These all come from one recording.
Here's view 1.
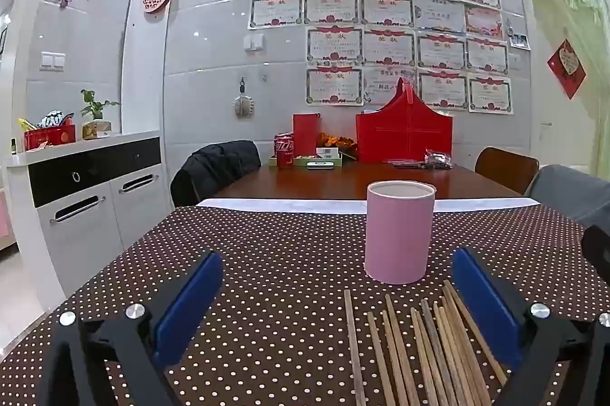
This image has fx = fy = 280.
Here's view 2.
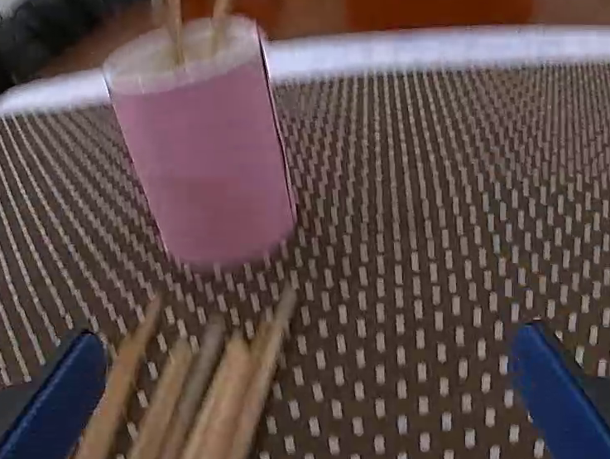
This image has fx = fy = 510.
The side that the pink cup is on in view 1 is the right.
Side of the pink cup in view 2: left.
